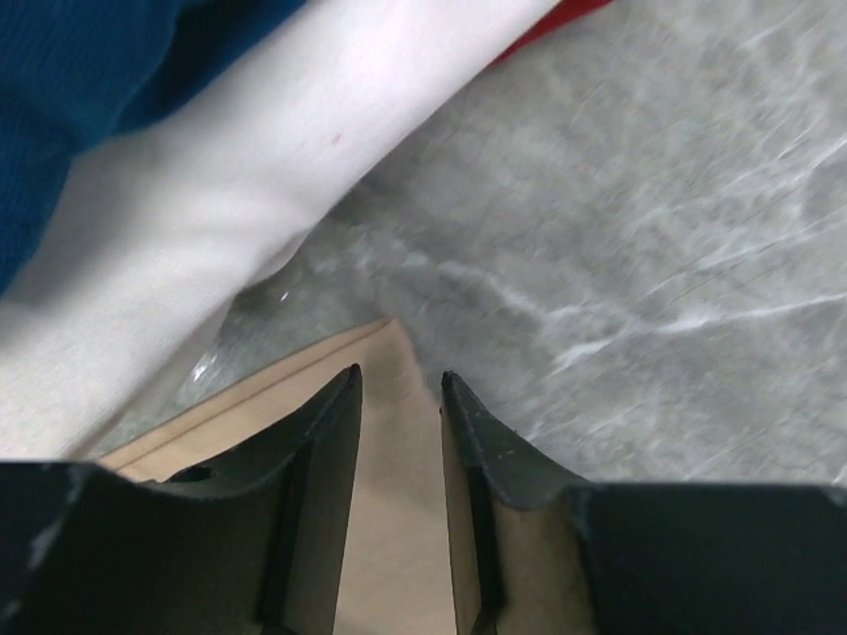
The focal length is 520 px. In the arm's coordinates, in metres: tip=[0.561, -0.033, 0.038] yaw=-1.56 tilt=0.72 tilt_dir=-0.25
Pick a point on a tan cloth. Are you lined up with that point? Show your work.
Tan cloth: pixel (395, 576)
Going straight down, the gripper lands at: (390, 363)
Offset right in the picture ≈ 0.002 m
Offset up in the picture ≈ -0.081 m
Picture right, in the arm's axes = (cos(yaw), sin(yaw)) = (cos(-1.56), sin(-1.56)) = (0.011, -1.000)
Picture up, in the arm's axes = (-sin(yaw), cos(yaw)) = (1.000, 0.011)
Move = offset right × picture right + offset up × picture up = 0.002 × (0.011, -1.000) + (-0.081) × (1.000, 0.011) = (-0.081, -0.003) m
Goal = tip + move = (0.561, -0.033) + (-0.081, -0.003) = (0.480, -0.036) m
Length of the move = √((-0.081)² + (-0.003)²) = 0.081 m
Lined up (within 0.02 m)? 0.081 ≥ 0.02, so no
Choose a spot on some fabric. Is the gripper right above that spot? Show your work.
Fabric: pixel (93, 69)
Going straight down, the gripper lands at: (390, 363)
Offset right in the picture ≈ -0.052 m
Offset up in the picture ≈ 0.067 m
Picture right, in the arm's axes = (cos(yaw), sin(yaw)) = (cos(-1.56), sin(-1.56)) = (0.011, -1.000)
Picture up, in the arm's axes = (-sin(yaw), cos(yaw)) = (1.000, 0.011)
Move = offset right × picture right + offset up × picture up = -0.052 × (0.011, -1.000) + 0.067 × (1.000, 0.011) = (0.066, 0.053) m
Goal = tip + move = (0.561, -0.033) + (0.066, 0.053) = (0.627, 0.020) m
Length of the move = √(0.066² + 0.053²) = 0.085 m
Lined up (within 0.02 m)? 0.085 ≥ 0.02, so no
